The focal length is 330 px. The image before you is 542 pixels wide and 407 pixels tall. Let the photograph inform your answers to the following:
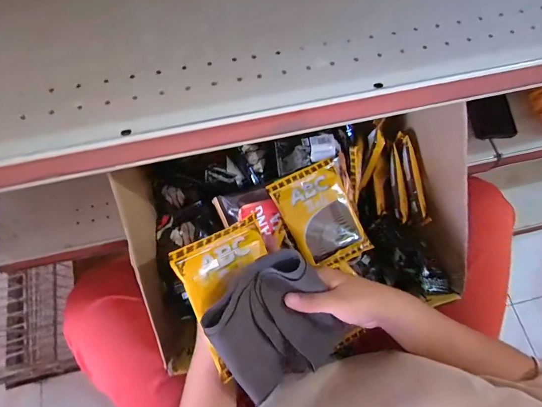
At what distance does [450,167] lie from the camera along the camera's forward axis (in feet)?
1.346

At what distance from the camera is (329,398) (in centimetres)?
30.5

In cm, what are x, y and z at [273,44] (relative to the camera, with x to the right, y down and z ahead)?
(0.3, -16.3, 33.7)

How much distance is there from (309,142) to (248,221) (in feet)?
0.533

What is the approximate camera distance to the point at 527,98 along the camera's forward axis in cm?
60.1

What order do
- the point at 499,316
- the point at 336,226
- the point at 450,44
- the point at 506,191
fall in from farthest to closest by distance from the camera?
the point at 506,191, the point at 499,316, the point at 336,226, the point at 450,44

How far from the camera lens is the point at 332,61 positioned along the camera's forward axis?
1.084 ft

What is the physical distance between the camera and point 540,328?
1.012 meters

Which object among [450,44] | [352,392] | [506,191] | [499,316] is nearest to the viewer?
[352,392]

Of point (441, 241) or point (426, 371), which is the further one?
point (441, 241)

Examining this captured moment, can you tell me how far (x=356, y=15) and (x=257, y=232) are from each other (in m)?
0.252

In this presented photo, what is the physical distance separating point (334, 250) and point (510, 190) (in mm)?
1046

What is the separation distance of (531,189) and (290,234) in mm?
1111

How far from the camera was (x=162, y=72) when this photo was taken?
1.056ft

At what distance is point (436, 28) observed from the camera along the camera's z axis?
34.7cm

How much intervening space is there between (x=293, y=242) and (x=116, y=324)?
253mm

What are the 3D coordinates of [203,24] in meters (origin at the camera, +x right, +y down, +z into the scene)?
(-0.071, -0.188, 0.348)

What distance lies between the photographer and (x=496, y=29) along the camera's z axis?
1.132 feet

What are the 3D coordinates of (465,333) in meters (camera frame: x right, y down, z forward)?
(0.209, 0.140, 0.353)

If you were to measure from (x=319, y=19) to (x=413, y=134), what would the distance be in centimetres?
21.8

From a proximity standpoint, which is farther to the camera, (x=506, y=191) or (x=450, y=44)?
(x=506, y=191)

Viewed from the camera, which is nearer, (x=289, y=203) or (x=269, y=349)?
(x=269, y=349)

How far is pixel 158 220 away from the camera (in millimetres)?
458
